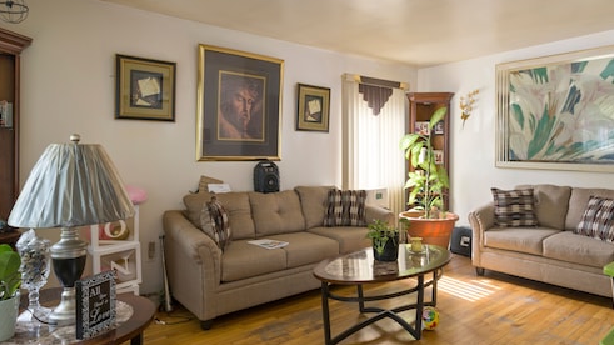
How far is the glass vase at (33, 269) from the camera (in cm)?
156.7
